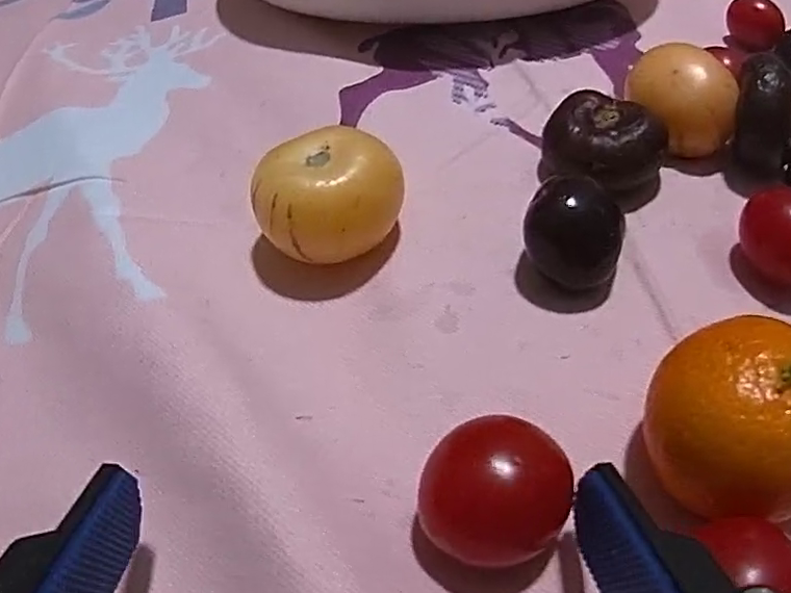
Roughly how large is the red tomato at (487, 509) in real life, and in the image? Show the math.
True size ~ 3.0 cm
Opposite edges: (460, 564), (531, 422)
Size in the image = sqrt((531 - 460)**2 + (564 - 422)**2) = 159 px
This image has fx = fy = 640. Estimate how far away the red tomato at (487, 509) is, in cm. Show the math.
Depth = focal length * true size / size in the image = 640 * 3.0 / 159 = 12.1 cm
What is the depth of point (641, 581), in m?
0.082
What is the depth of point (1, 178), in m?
0.246
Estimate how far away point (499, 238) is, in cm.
18.8
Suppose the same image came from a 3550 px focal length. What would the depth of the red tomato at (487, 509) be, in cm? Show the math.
Depth = focal length * true size / size in the image = 3550 * 3.0 / 159 = 67.0 cm
